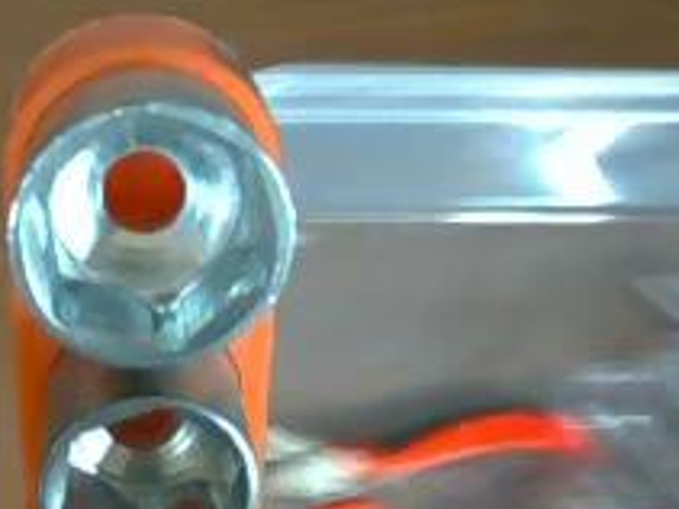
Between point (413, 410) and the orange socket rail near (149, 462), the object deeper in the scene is point (413, 410).
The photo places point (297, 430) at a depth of 302 mm.
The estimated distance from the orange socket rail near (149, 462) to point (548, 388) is 269 mm.
